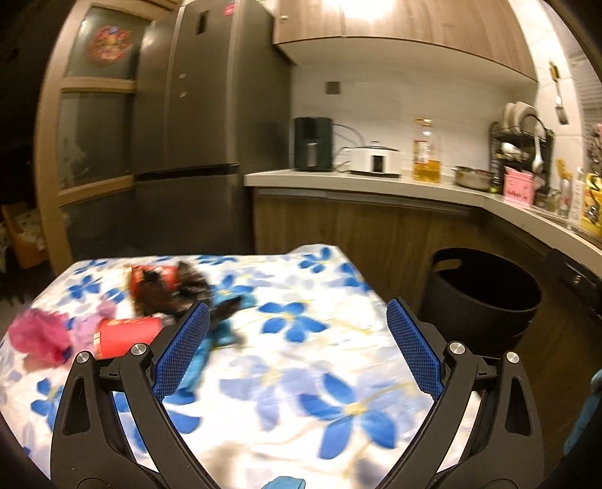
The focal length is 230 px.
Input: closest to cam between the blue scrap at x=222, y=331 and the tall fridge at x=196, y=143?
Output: The blue scrap
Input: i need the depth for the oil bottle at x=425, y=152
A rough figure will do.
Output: 96 centimeters
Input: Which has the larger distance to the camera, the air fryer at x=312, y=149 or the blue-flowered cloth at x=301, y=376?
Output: The air fryer
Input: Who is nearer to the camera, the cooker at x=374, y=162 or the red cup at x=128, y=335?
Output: The red cup
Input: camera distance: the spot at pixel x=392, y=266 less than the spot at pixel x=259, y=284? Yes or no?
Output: No
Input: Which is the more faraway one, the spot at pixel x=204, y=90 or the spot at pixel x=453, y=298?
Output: The spot at pixel x=204, y=90
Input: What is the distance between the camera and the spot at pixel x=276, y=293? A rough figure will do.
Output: 37 centimeters
